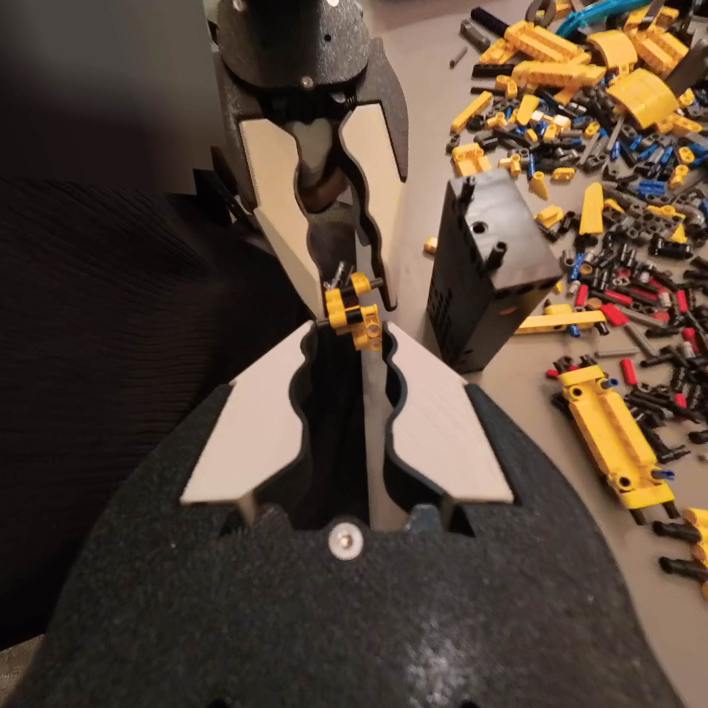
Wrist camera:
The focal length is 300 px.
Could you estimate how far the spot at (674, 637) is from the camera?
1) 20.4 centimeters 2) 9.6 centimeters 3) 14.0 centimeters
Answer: 3)
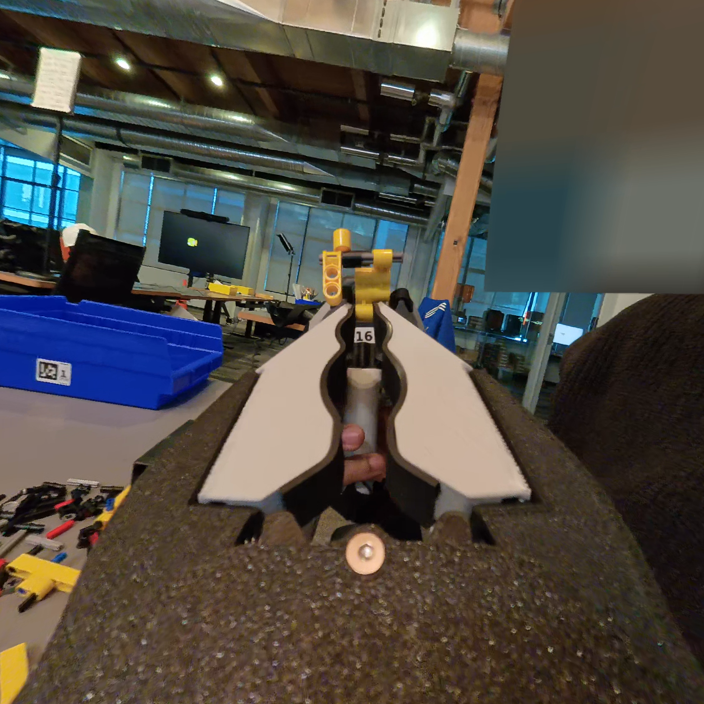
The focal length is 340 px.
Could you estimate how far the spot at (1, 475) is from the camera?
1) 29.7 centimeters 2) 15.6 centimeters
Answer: 1)
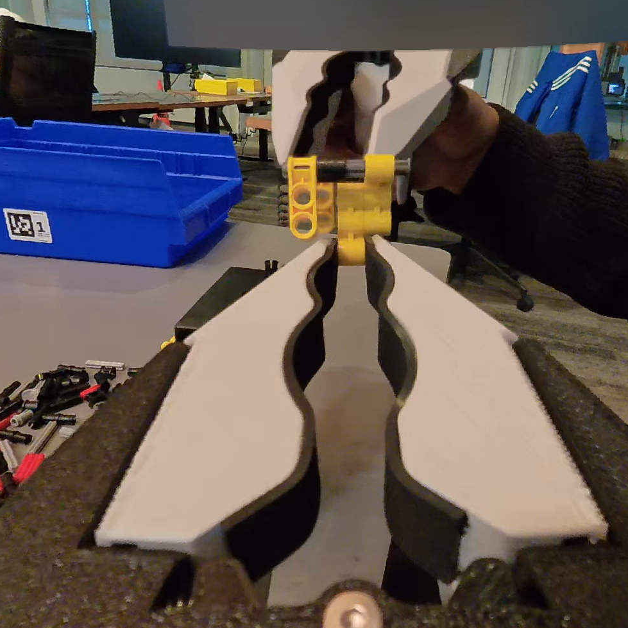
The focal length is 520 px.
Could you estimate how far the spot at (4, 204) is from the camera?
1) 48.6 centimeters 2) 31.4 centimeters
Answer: 1)
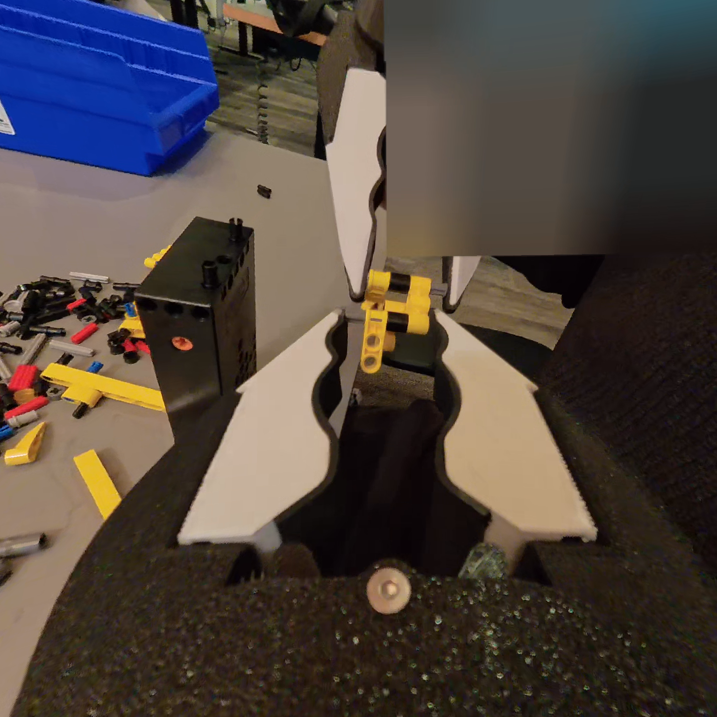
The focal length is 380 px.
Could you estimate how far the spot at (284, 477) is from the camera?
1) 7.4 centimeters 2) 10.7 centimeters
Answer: 1)
